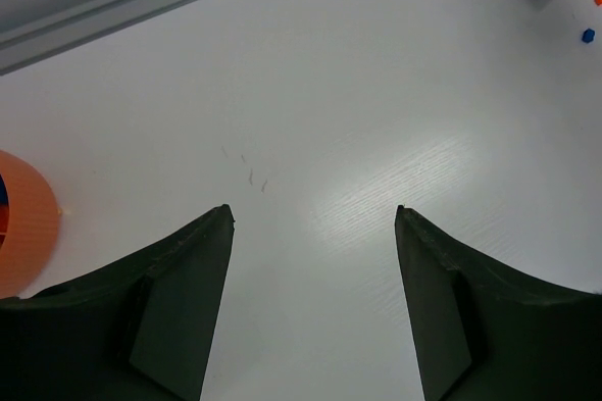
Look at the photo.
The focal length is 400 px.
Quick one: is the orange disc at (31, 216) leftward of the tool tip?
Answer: Yes
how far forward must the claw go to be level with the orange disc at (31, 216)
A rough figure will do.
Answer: 10 centimeters
